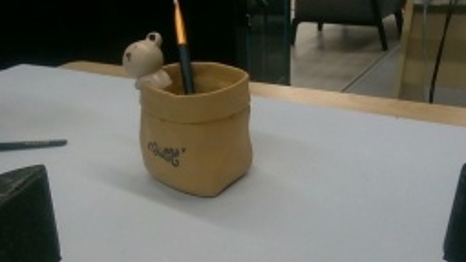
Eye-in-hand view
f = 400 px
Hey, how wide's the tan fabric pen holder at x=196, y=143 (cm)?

I'd estimate 7.9 cm.

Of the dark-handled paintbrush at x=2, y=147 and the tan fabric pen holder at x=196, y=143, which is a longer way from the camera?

The dark-handled paintbrush is the farther one.

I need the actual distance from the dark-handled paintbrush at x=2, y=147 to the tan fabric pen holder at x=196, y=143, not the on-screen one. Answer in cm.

approx 22.6 cm

